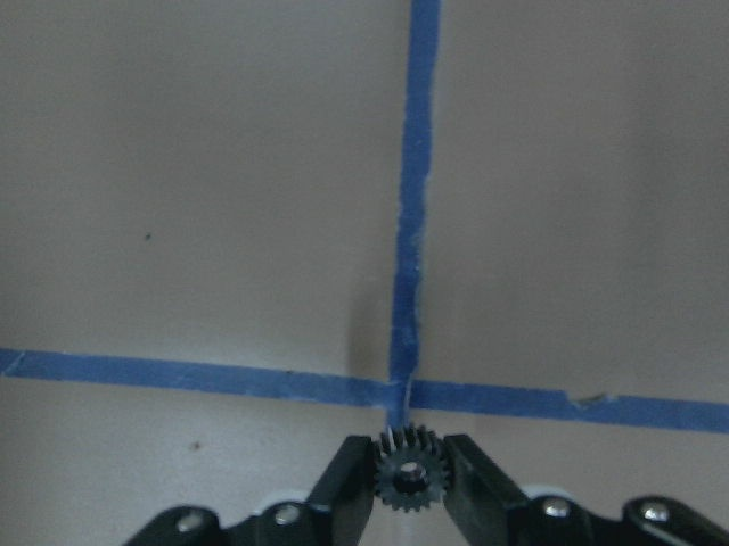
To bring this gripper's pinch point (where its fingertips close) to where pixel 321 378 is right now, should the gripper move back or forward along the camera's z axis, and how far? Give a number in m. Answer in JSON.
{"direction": "forward", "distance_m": 0.027}

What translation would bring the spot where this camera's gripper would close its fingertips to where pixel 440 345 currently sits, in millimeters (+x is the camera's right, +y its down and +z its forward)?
(14, -33, 24)

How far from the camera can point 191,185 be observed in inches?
7.45

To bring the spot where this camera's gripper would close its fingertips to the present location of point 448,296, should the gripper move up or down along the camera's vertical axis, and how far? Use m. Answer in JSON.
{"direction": "up", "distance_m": 0.050}

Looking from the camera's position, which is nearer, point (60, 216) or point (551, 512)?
point (551, 512)

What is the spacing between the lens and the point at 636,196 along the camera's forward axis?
0.591ft

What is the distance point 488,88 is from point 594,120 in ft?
0.124

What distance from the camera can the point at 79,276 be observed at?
0.631ft

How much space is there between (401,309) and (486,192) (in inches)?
1.98

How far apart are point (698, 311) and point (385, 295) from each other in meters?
0.107

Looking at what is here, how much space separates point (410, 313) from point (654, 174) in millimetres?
95

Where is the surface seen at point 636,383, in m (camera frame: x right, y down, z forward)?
(0.093, 0.038, 0.181)

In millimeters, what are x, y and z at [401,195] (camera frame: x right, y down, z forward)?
(13, -28, 185)

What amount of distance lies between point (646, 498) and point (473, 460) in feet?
0.133

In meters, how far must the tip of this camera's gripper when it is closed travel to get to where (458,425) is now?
0.031

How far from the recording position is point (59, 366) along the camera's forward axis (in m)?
0.193

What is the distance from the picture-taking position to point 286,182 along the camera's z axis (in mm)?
187

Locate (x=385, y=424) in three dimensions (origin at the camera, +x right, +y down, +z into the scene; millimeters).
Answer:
(7, 53, 186)

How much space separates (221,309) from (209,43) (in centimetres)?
9.5

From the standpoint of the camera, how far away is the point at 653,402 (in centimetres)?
18.1

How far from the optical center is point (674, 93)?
0.586 feet

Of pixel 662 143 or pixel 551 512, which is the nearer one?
pixel 551 512

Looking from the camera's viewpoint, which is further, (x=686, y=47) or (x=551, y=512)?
(x=686, y=47)

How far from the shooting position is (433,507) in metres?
0.127

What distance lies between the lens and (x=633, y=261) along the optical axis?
0.180 m
